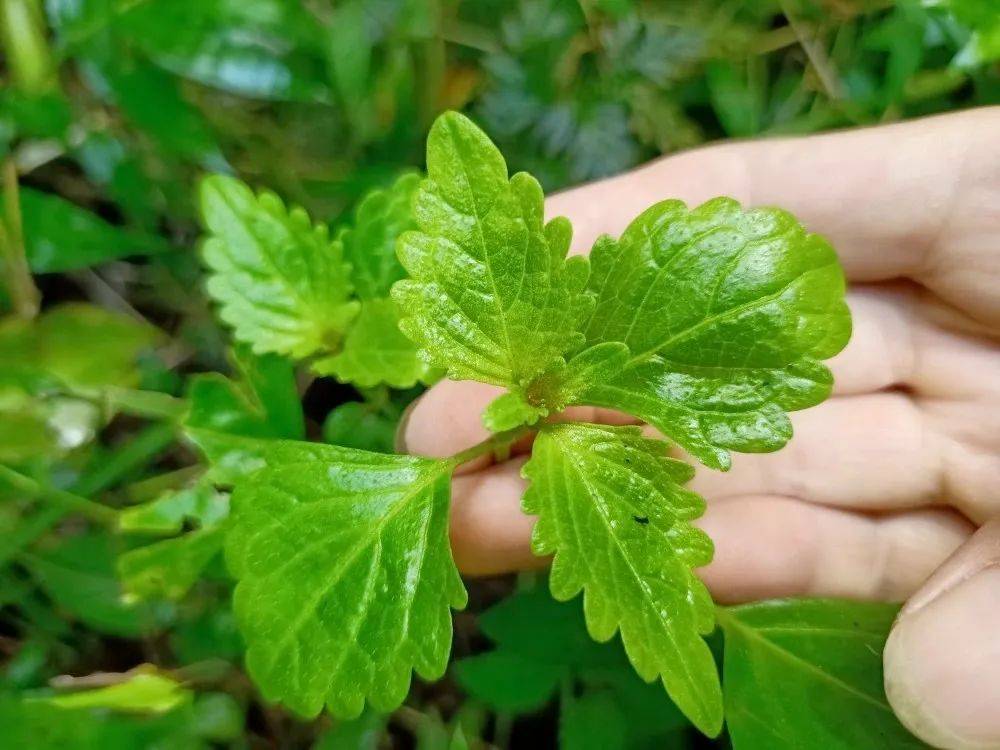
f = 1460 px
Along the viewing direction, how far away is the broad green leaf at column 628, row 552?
Approximately 18.7 centimeters
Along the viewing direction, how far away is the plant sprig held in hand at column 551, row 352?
Approximately 19.3 centimeters
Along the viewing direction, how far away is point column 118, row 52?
Approximately 25.8 centimeters
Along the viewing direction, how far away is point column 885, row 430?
Approximately 23.7 centimeters
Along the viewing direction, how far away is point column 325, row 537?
Approximately 19.2 centimeters
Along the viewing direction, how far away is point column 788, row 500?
Approximately 23.7 centimeters
